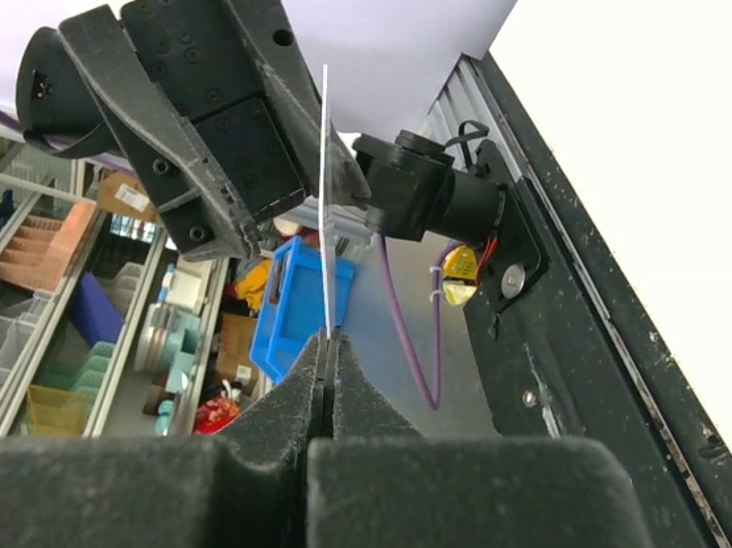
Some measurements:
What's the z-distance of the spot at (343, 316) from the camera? 33.8 in
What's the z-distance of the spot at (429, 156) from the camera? 17.1 in
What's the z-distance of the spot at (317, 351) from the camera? 4.9 in
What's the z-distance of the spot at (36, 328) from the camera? 84.6 in
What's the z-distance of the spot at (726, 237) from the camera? 11.1 in
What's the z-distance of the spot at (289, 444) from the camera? 2.8 in
